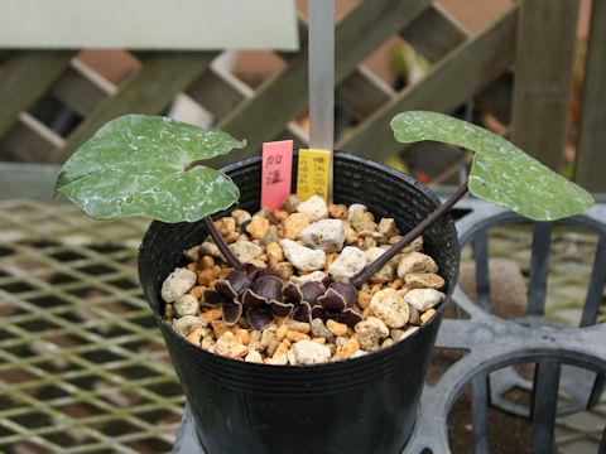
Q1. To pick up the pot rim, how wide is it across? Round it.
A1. Around 4 inches across.

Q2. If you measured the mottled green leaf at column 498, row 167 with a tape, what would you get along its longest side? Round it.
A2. Probably 3 inches.

